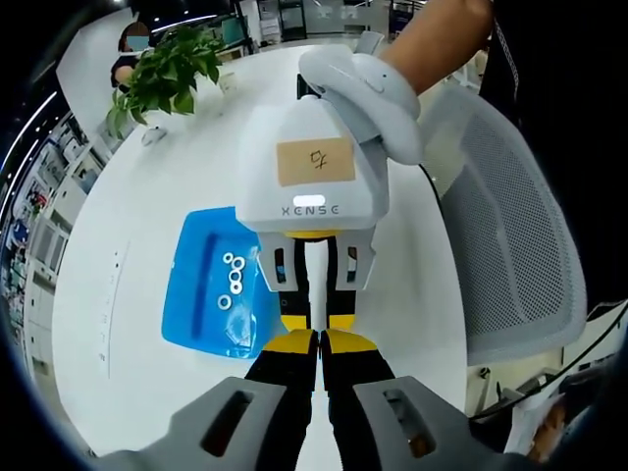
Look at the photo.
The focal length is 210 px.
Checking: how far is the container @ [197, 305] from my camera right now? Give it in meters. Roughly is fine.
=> about 0.23 m
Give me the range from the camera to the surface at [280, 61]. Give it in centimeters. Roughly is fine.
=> about 79 cm
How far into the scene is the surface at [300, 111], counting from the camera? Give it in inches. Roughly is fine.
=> about 3 in
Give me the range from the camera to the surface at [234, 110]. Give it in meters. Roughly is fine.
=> about 0.49 m
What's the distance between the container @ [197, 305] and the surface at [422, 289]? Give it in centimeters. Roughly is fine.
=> about 28 cm
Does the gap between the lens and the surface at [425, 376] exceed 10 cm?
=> yes
